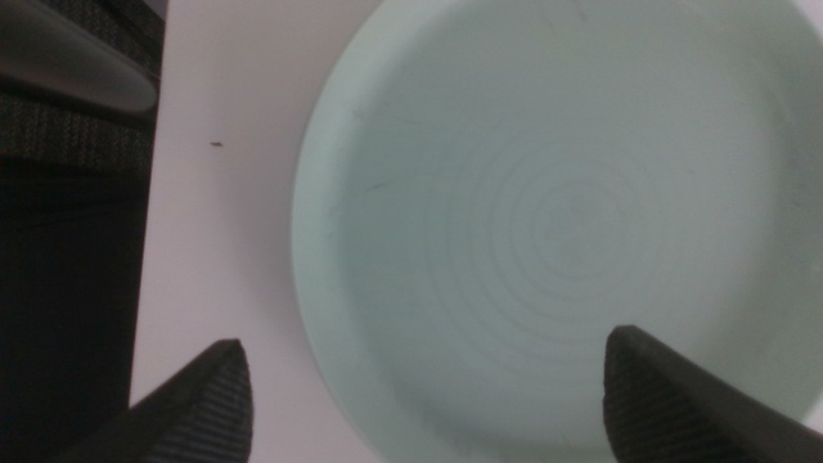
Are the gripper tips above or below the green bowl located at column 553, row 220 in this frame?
below
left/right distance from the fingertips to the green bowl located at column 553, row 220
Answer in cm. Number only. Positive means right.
4.3
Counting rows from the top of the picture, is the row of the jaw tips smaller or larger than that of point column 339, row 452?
smaller
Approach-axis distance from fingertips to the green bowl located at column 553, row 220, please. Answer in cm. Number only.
8.0
